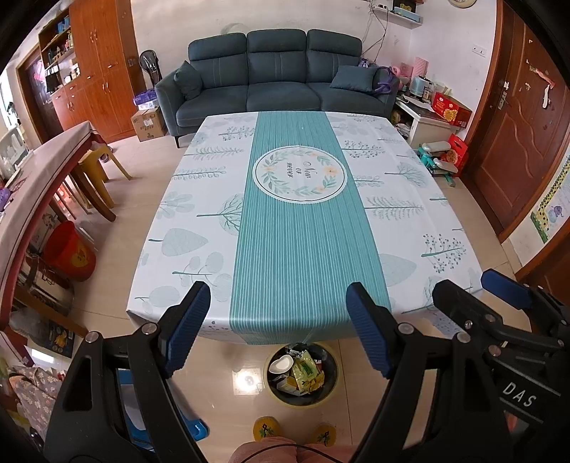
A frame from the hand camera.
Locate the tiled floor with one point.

[228, 399]

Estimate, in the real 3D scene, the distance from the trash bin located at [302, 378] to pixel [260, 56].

2.547 metres

